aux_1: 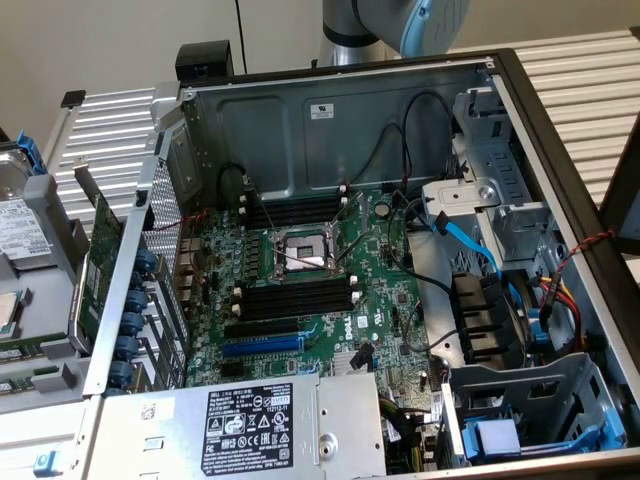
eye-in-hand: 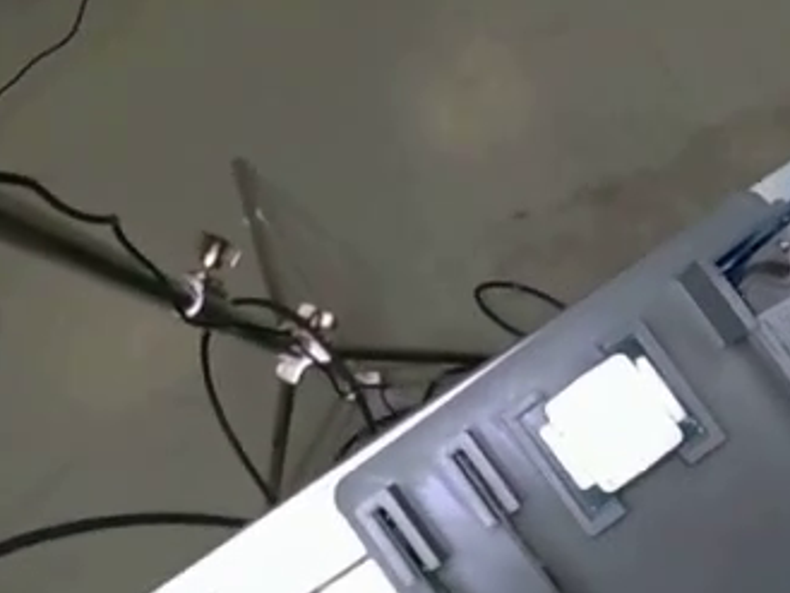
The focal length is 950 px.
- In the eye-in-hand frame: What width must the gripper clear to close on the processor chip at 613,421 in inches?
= 2.0
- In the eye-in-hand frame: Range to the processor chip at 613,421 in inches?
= 14.0
